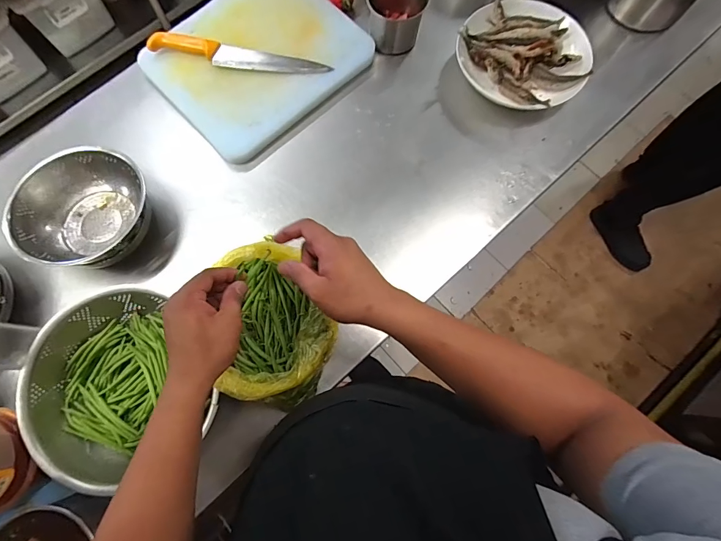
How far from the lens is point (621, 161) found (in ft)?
5.672

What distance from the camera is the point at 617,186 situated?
1641mm

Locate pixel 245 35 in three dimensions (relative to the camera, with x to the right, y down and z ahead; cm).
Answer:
(-24.0, -48.3, 77.8)

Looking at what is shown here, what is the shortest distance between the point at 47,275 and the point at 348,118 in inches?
25.94

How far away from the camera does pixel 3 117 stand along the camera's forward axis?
1590 mm

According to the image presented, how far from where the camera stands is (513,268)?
1570mm

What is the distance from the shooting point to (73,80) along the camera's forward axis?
67.03 inches

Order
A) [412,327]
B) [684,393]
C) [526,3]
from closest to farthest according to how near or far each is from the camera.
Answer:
[412,327] < [526,3] < [684,393]

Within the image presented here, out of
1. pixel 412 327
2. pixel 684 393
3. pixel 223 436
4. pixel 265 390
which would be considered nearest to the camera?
pixel 412 327

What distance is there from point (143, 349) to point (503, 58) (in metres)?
0.849

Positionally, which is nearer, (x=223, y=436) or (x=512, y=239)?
(x=223, y=436)

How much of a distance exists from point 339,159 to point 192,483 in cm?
59.1

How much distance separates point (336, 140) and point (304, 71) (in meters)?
0.153

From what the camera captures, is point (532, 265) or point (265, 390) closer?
point (265, 390)

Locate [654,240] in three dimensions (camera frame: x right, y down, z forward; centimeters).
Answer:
(117.8, -11.5, 161.0)

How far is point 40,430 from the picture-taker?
520mm

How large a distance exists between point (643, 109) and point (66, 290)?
84.76 inches

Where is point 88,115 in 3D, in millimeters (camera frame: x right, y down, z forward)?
(-565, -319, 748)

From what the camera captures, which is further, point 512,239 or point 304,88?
point 512,239

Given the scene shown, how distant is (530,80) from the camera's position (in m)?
0.773

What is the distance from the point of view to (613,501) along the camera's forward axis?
282 mm

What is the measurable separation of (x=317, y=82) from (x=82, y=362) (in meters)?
0.670

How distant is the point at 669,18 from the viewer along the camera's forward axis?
0.821 metres
